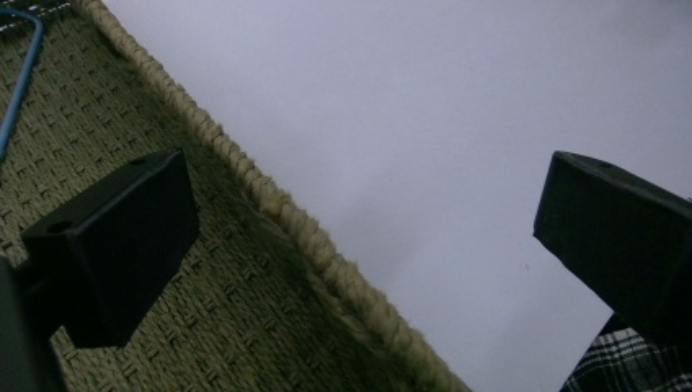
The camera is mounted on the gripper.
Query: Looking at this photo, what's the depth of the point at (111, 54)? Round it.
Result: 10 in.
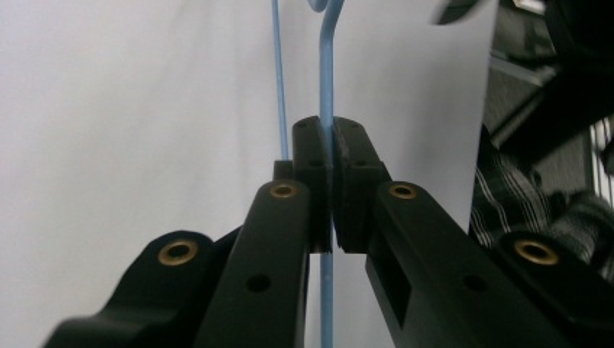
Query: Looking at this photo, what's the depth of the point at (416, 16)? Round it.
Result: 13 in.
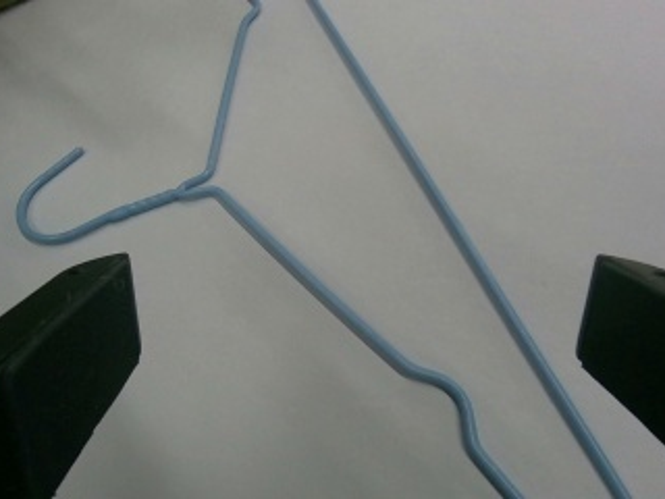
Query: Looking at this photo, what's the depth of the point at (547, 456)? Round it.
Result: 7 in.
